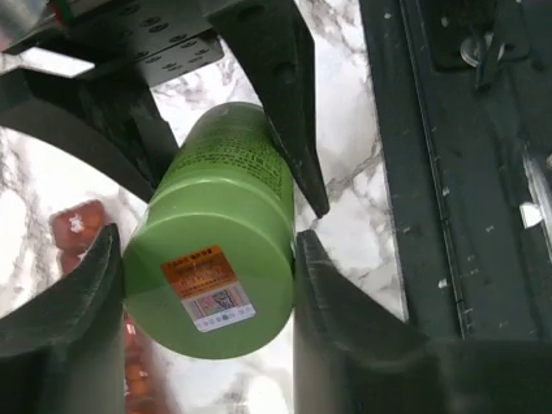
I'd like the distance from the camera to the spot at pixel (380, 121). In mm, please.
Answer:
387 mm.
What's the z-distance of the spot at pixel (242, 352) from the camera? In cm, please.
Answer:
15.3 cm.
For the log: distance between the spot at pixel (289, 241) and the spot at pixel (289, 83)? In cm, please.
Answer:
5.5 cm.
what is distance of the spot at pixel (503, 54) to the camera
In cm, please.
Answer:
38.5 cm.
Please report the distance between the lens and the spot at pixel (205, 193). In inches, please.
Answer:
5.6 in.
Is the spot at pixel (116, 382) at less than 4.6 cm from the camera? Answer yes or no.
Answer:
No.
